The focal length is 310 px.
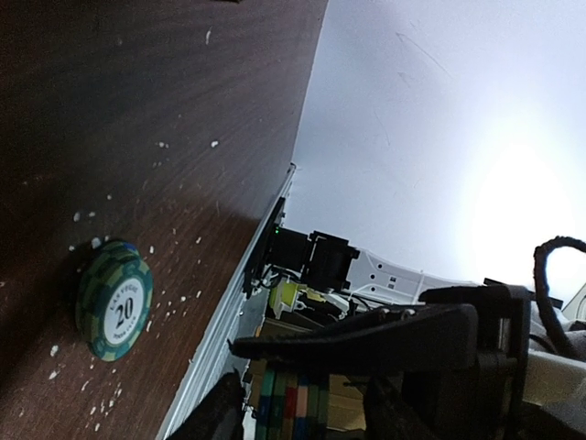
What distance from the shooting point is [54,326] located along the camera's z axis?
7.3 cm

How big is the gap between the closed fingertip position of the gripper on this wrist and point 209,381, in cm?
27.4

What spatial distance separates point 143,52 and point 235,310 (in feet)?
1.179

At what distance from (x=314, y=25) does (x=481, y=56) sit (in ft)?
1.069

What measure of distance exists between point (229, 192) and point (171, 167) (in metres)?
0.105

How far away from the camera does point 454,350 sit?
8.0 cm

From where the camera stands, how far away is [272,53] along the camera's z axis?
0.750 ft

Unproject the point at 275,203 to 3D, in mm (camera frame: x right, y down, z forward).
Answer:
(-44, -42, 518)

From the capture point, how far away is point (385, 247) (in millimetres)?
705

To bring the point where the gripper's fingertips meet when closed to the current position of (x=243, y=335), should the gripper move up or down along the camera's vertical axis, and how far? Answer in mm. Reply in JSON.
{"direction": "down", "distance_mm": 142}

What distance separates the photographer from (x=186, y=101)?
0.411ft

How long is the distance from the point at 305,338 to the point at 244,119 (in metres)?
0.177

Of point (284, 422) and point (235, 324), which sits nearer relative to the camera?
point (284, 422)

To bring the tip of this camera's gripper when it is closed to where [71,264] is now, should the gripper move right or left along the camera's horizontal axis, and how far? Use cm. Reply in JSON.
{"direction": "left", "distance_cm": 7.4}

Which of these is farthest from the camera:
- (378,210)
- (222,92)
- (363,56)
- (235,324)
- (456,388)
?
(378,210)

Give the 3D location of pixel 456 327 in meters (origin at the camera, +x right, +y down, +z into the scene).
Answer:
(0.047, 0.030, 0.082)

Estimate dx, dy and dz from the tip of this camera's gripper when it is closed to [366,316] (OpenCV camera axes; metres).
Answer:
(0.027, -0.015, 0.034)

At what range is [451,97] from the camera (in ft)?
1.624

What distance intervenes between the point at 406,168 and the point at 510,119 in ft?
0.804

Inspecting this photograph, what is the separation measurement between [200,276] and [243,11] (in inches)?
7.22

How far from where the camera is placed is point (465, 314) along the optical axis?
8.2cm

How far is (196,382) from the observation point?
0.275 metres

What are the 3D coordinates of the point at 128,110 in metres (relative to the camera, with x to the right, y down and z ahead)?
(-0.058, -0.040, 0.088)

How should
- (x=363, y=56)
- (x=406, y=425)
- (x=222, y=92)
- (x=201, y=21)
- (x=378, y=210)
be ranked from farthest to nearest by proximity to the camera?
(x=378, y=210)
(x=363, y=56)
(x=222, y=92)
(x=201, y=21)
(x=406, y=425)

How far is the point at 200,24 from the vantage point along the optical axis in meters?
0.109

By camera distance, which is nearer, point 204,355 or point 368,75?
point 204,355

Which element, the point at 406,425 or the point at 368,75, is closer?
the point at 406,425
